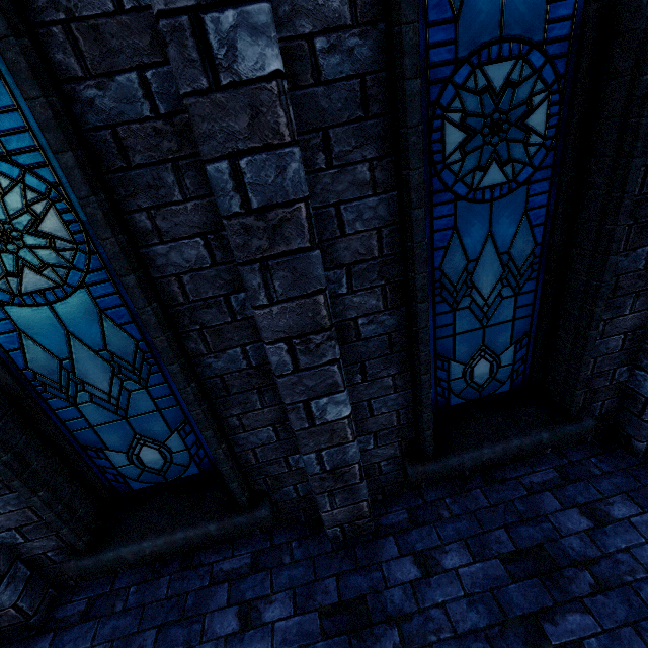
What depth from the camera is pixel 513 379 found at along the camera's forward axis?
3.07m

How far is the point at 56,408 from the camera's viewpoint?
2.44 m

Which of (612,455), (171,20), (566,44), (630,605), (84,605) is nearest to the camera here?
(171,20)

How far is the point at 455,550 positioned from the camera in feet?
8.94

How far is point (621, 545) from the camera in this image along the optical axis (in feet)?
8.35

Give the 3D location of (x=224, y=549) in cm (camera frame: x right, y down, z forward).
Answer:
(-95, 215, 309)

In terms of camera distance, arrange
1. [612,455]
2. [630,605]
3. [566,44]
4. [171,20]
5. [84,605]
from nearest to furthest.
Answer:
[171,20] → [566,44] → [630,605] → [84,605] → [612,455]

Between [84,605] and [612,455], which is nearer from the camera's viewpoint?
[84,605]

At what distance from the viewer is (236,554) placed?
303 centimetres

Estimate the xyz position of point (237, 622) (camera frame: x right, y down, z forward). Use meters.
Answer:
(-0.69, 2.37, 2.58)

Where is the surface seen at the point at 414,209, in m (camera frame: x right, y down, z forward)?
(0.51, -0.65, 1.82)

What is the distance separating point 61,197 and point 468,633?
12.6ft

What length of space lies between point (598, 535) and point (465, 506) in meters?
0.99

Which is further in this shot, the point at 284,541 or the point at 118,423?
the point at 284,541

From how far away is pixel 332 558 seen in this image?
2.85 meters

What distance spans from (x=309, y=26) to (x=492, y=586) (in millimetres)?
3761

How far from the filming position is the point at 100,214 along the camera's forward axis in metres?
1.59

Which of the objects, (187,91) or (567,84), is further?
(567,84)

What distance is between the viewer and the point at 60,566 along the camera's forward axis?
114 inches

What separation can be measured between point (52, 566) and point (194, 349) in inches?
104

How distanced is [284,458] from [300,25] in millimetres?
2796

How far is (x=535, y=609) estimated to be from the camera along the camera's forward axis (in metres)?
2.32

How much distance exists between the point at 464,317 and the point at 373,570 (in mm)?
2241
